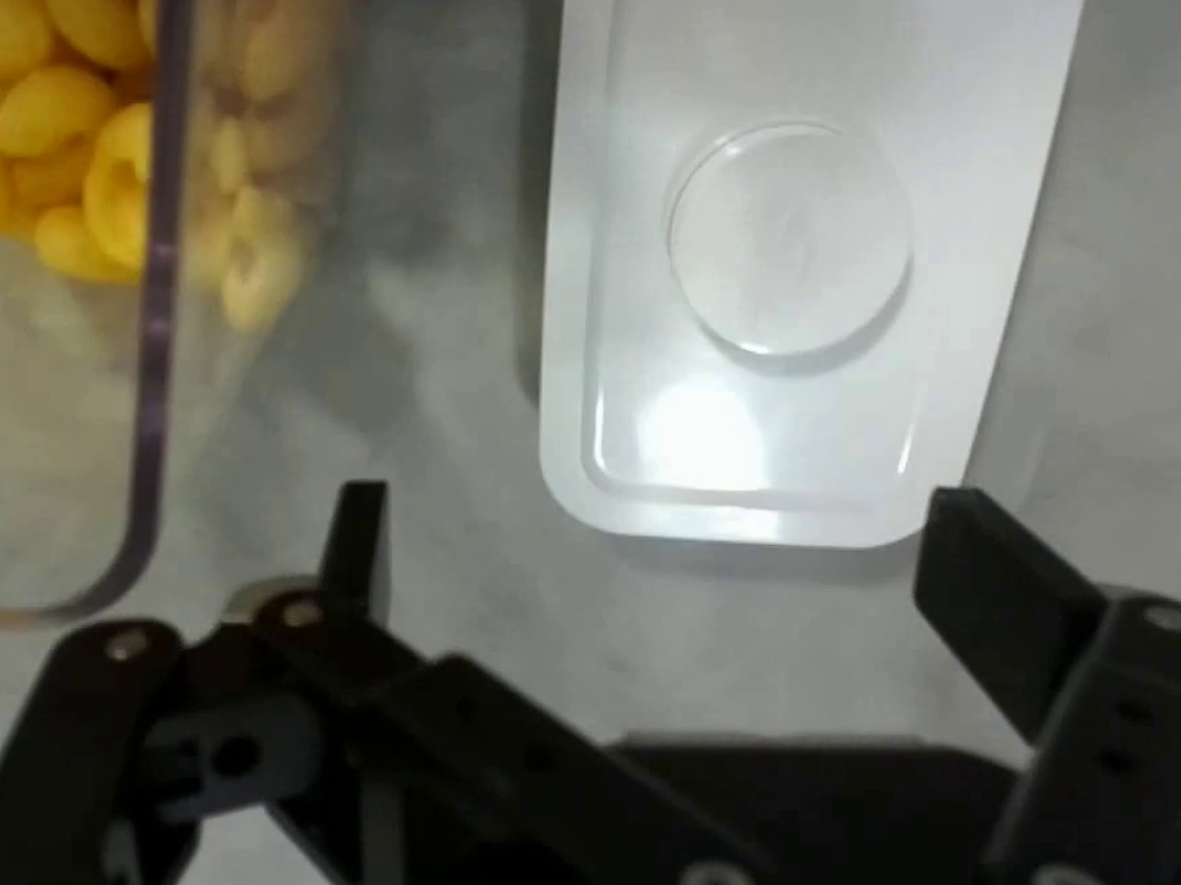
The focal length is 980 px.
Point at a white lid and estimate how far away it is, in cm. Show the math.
Position in the image: (814, 66)
Opposite edges: (551, 211), (1025, 237)
Size in the image = √((1025 − 551)² + (237 − 211)²) = 475 px
Real size ≈ 12.0 cm
Depth = focal length × real size / size in the image = 980 × 12.0 / 475 = 24.8 cm
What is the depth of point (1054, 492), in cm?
27.9
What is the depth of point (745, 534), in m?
0.288
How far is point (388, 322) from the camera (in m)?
0.273
